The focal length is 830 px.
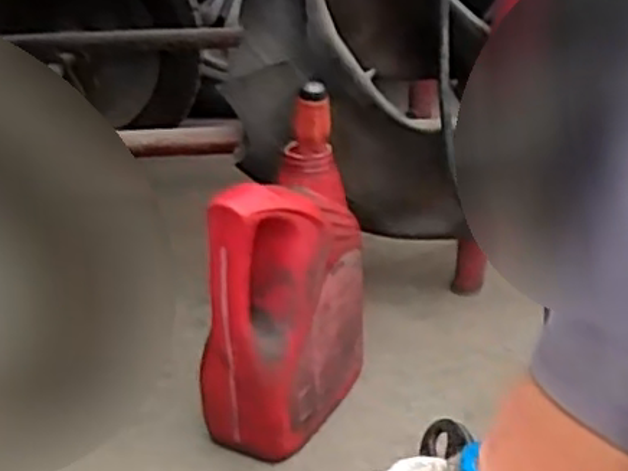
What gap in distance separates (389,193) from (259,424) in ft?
1.150

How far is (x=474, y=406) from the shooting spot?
3.110 feet

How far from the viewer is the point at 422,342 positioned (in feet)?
3.464

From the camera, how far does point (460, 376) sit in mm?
990

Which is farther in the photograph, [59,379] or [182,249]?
[182,249]

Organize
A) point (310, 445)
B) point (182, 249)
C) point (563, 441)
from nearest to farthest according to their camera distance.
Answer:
point (563, 441)
point (310, 445)
point (182, 249)

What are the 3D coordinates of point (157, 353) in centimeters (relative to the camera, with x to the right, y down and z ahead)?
(-19.1, 14.6, 100.5)

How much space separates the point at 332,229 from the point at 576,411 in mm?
571

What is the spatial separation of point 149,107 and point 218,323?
3.289 ft

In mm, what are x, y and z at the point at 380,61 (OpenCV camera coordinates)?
(90, -227, 1140)

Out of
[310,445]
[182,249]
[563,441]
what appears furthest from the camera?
[182,249]

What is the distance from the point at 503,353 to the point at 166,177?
2.335 feet

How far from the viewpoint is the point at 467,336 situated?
106.8 cm

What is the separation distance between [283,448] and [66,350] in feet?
0.894

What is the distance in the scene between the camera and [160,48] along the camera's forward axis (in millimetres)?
1512

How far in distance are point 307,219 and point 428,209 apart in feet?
0.948

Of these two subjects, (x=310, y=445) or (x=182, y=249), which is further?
(x=182, y=249)

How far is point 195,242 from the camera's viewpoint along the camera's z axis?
1351 millimetres

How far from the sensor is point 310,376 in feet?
2.786

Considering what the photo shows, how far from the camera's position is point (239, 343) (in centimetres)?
78.4

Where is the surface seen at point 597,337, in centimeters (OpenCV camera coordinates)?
(9.5, 3.4, 27.4)

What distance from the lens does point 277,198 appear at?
772 mm
